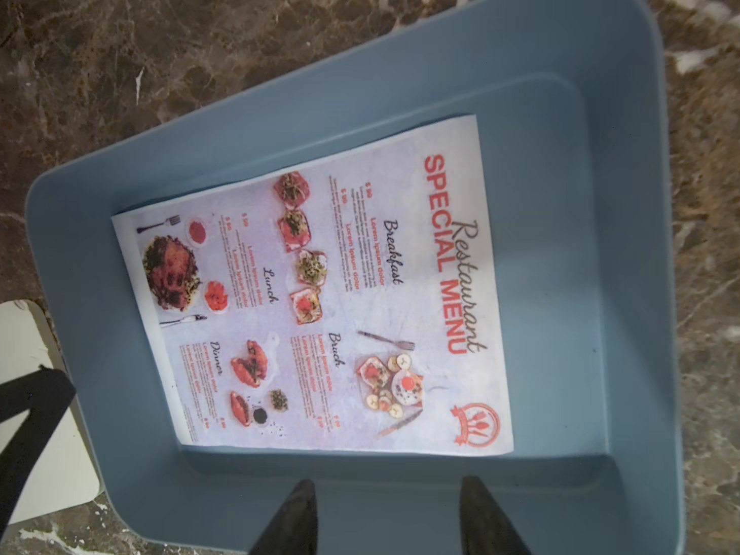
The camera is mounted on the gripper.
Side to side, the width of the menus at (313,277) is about 139 mm.
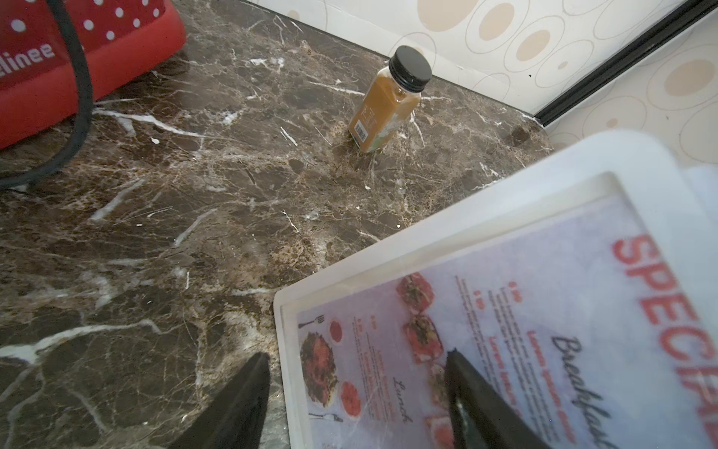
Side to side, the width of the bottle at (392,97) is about 51 mm.
